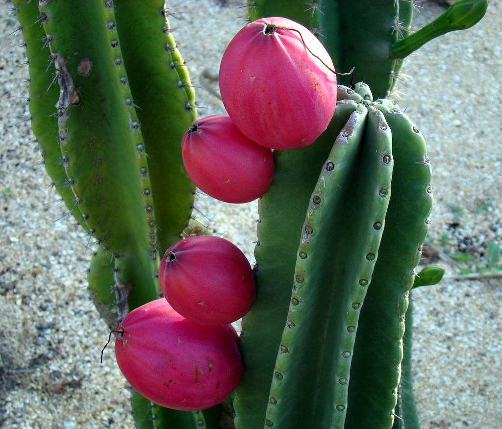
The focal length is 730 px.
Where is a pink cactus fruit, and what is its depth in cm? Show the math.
Position in the image: (278, 83)
Edge pixels: (256, 21), (299, 146)
Span in the image = sqrt((299 - 256)**2 + (146 - 21)**2) = 132 px
True span ~ 6.3 cm
Distance = focal length * true span / span in the image = 730 * 6.3 / 132 = 34.8 cm
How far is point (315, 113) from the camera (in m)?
0.35
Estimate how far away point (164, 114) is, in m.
0.50
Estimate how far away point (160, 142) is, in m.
0.51
